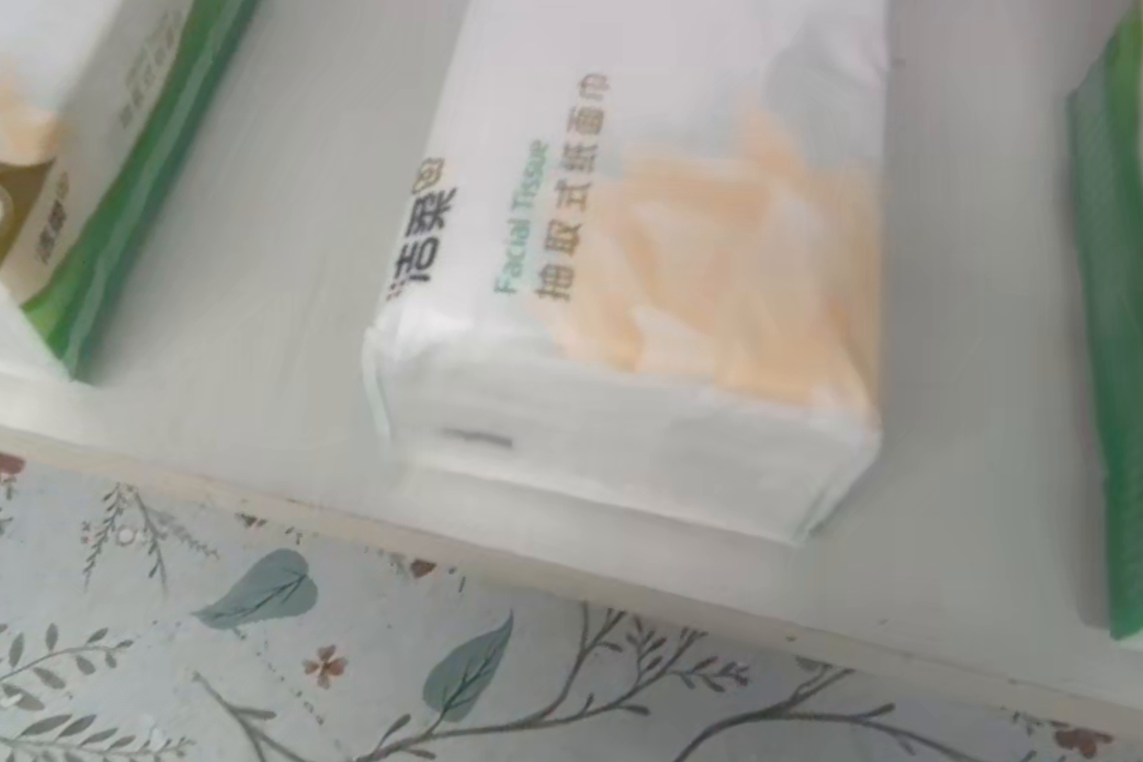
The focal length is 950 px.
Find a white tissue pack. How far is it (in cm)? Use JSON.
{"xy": [627, 323], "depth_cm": 15.9}
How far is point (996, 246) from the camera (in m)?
0.23
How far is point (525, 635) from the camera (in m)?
0.26
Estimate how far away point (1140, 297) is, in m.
0.20
